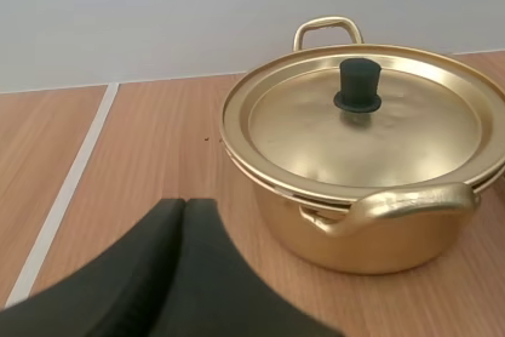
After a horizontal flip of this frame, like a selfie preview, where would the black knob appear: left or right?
left
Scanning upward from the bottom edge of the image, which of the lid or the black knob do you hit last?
the black knob
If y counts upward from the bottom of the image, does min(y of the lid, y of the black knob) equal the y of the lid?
yes
